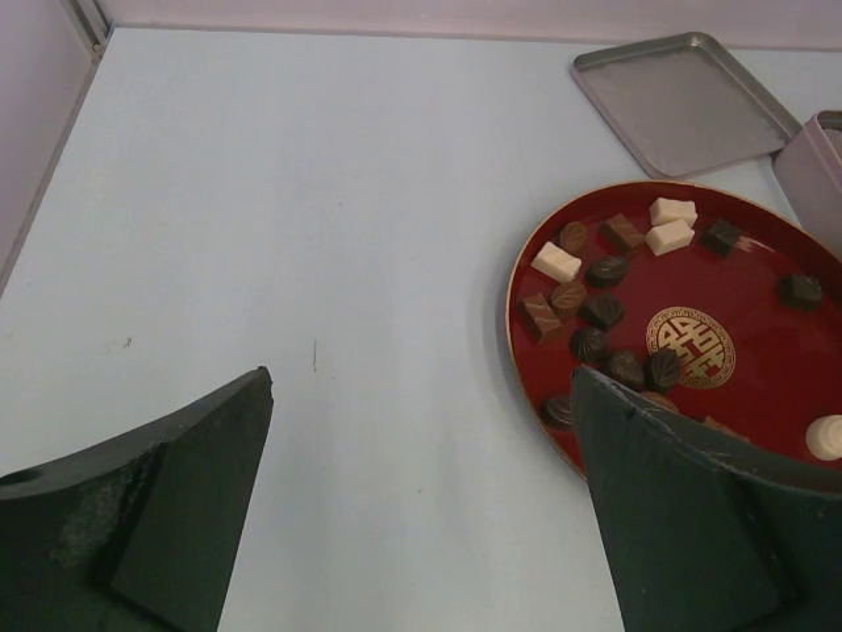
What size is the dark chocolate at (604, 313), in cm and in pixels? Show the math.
True span ≈ 2.9 cm
Edge pixels: (588, 297), (615, 324)
Span in the image = √((615 − 588)² + (324 − 297)²) = 38 px
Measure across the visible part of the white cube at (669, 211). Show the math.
True span ≈ 3.8 cm
Edge pixels: (650, 211), (696, 213)
Span in the image = √((696 − 650)² + (213 − 211)²) = 46 px
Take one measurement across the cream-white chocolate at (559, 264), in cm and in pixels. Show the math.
True span ≈ 3.4 cm
Edge pixels: (539, 253), (575, 274)
Span in the image = √((575 − 539)² + (274 − 253)²) = 42 px
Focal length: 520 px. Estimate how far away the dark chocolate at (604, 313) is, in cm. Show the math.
Distance = focal length × true span / span in the image = 520 × 2.9 / 38 = 39.7 cm
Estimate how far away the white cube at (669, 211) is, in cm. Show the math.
Distance = focal length × true span / span in the image = 520 × 3.8 / 46 = 43.0 cm
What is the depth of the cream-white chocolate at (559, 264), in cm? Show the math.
Distance = focal length × true span / span in the image = 520 × 3.4 / 42 = 42.1 cm
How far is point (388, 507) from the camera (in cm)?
33.6
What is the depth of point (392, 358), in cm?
38.6
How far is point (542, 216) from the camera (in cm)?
45.9
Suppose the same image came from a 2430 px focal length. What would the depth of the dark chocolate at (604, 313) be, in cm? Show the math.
Distance = focal length × true span / span in the image = 2430 × 2.9 / 38 = 185.4 cm
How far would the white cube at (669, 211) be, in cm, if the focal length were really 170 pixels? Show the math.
Distance = focal length × true span / span in the image = 170 × 3.8 / 46 = 14.0 cm
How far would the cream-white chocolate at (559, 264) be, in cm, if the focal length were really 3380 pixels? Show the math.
Distance = focal length × true span / span in the image = 3380 × 3.4 / 42 = 273.6 cm
